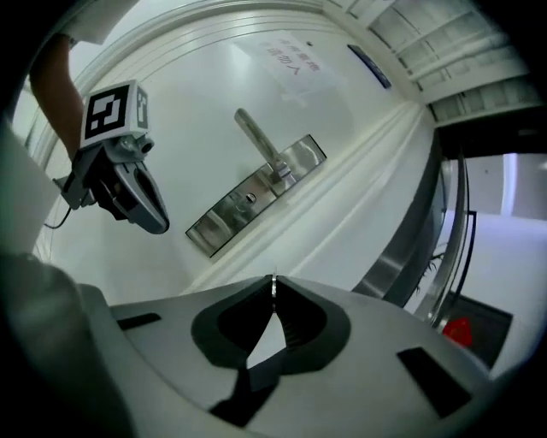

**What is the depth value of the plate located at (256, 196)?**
23.4 cm

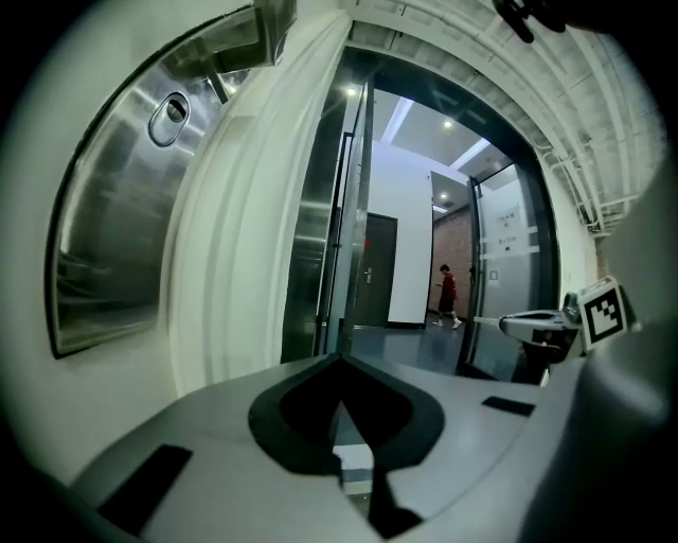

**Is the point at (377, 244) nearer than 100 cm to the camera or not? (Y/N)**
N

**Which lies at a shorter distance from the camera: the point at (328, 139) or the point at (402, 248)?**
the point at (328, 139)

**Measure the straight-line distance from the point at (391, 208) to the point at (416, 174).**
135.0 cm

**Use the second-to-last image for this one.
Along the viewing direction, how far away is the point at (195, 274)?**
22.3 cm

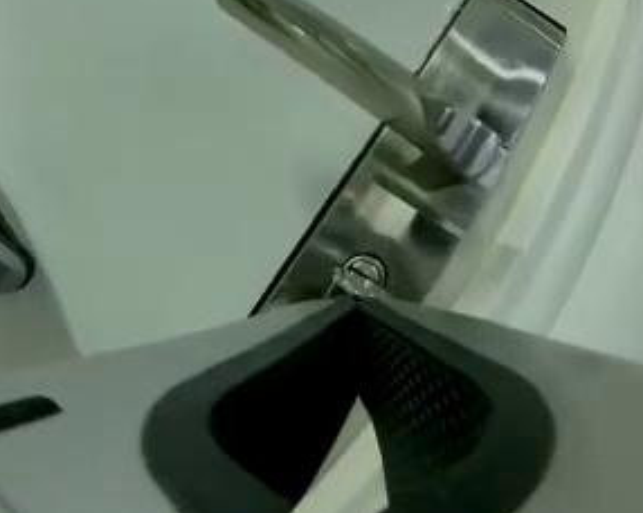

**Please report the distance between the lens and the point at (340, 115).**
16.4 cm

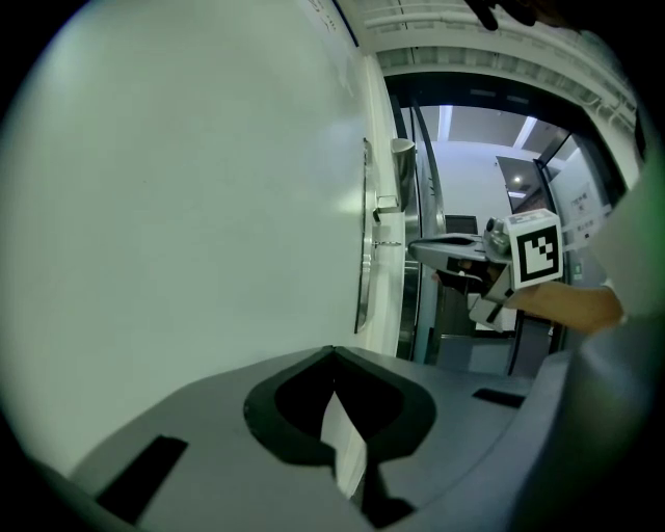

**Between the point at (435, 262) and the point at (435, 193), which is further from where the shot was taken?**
the point at (435, 193)

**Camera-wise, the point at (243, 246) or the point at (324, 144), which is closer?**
the point at (243, 246)

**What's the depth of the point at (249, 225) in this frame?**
6.5 cm

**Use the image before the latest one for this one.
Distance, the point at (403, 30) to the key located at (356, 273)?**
13.5 cm

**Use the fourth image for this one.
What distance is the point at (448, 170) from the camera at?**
270.7 cm

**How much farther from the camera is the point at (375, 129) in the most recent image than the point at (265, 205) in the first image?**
8.5 cm

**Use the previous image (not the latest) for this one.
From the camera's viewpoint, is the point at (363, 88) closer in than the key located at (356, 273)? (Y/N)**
Y

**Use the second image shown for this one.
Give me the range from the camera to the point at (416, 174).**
342.2 cm

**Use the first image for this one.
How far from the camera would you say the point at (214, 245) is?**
22.5 cm

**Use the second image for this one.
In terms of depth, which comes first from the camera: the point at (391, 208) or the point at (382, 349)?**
the point at (382, 349)

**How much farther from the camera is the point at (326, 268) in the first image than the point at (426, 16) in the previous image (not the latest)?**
9.0 cm

